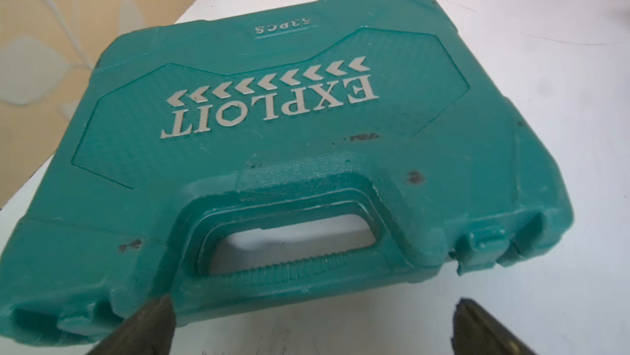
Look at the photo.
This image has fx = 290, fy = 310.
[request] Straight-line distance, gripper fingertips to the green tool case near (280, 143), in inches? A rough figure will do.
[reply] 3 inches
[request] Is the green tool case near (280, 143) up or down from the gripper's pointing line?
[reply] up
